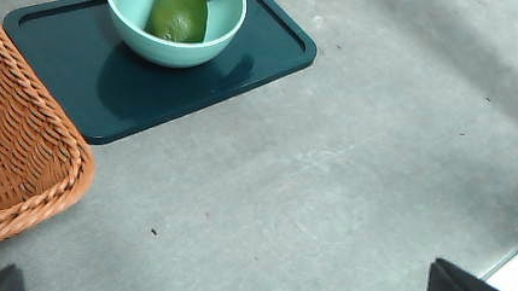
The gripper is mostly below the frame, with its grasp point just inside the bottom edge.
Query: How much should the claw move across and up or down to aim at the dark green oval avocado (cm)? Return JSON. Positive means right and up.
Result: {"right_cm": -4.2, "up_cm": 1.2}
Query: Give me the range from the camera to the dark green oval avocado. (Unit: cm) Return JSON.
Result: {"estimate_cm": 46.9}
